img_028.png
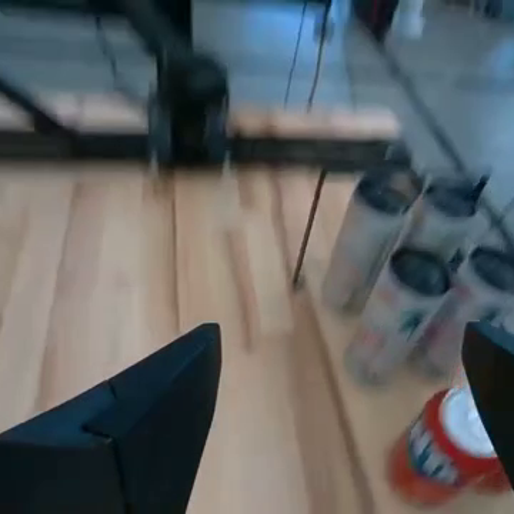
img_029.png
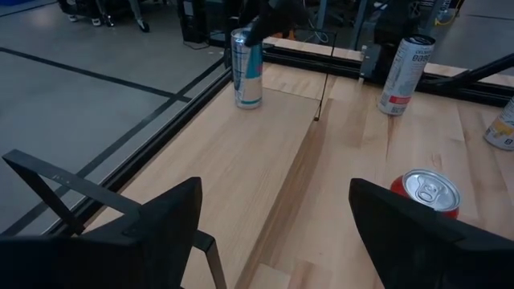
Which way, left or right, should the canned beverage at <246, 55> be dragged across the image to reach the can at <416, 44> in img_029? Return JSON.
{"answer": "right"}

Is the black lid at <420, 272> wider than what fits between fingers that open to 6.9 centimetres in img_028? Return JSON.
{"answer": false}

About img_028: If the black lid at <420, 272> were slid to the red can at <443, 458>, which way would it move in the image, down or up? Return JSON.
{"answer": "down"}

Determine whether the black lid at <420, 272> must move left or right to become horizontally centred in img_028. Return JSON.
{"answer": "left"}

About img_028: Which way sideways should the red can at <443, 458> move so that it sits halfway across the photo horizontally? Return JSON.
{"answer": "left"}

